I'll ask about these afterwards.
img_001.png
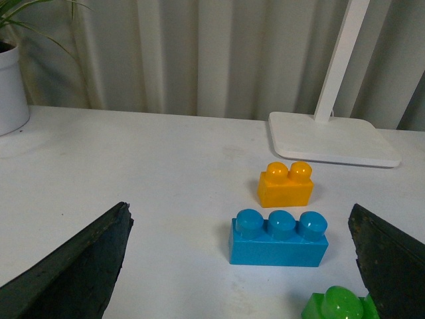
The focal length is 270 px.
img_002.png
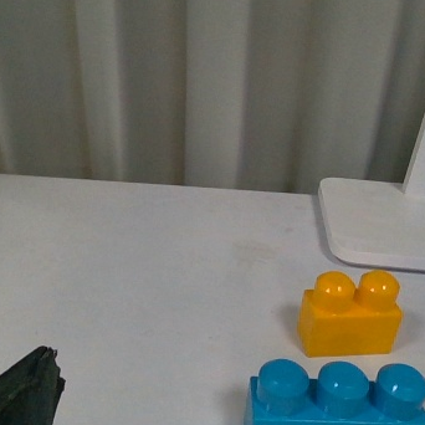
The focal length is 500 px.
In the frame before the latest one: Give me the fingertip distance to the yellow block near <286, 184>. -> 0.254 m.
